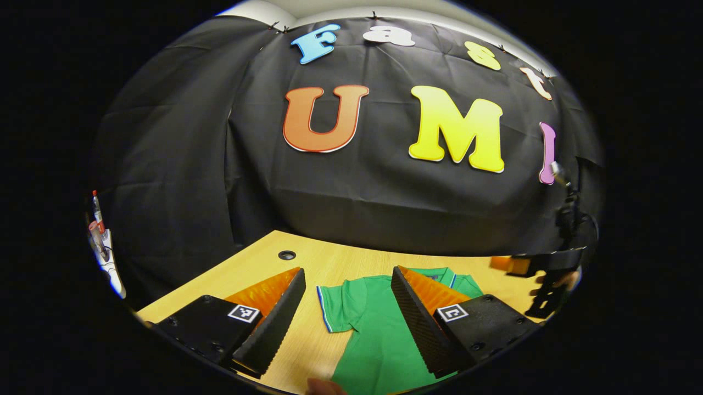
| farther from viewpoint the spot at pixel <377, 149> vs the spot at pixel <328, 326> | the spot at pixel <377, 149> |
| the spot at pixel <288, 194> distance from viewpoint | 575 millimeters |
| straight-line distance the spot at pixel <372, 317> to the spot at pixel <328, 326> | 85 millimeters |
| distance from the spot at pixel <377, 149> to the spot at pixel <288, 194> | 340 millimeters |
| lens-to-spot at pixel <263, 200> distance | 608 millimeters |
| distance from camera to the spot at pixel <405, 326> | 226 millimeters |
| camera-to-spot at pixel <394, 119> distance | 485 millimeters |
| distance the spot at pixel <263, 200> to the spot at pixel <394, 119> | 561 millimeters |
